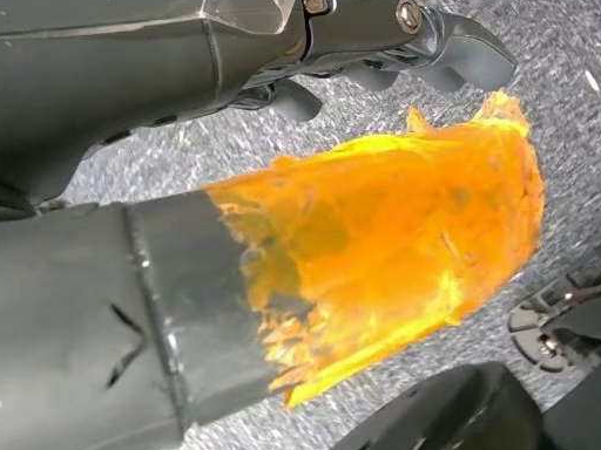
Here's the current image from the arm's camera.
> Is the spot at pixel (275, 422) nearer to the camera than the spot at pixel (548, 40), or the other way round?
spot at pixel (548, 40)
